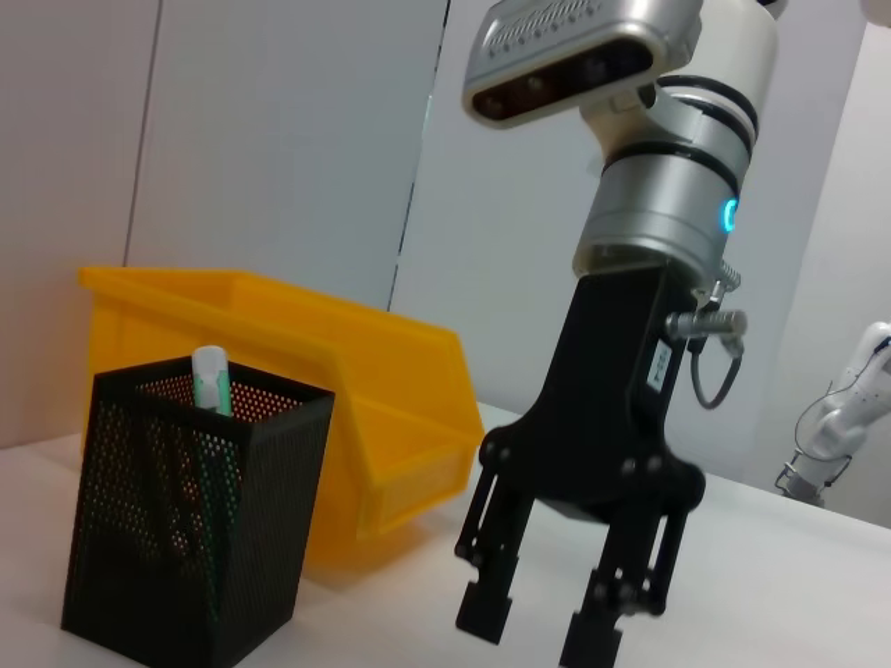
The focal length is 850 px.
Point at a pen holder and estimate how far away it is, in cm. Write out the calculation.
Pixel: (188, 517)
Edge pixels: (78, 495), (309, 528)
Apparent span = √((309 − 78)² + (528 − 495)²) = 233 px
True span ≈ 9.5 cm
Distance = focal length × true span / apparent span = 850 × 9.5 / 233 = 34.7 cm
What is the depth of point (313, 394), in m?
0.372
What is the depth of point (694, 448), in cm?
83.9
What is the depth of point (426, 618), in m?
0.418
